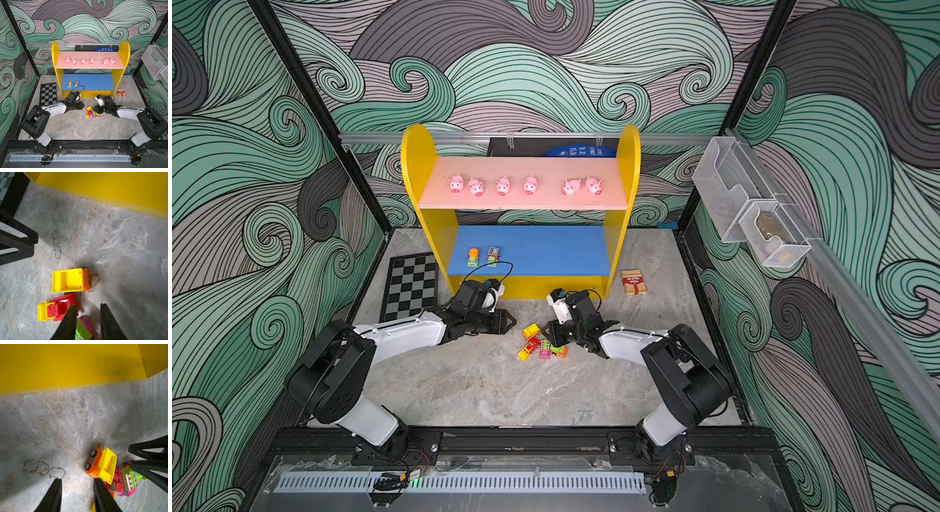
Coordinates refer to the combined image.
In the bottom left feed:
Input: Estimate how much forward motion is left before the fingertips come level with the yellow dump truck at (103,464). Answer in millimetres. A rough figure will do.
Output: ~37 mm
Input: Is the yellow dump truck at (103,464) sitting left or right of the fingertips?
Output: right
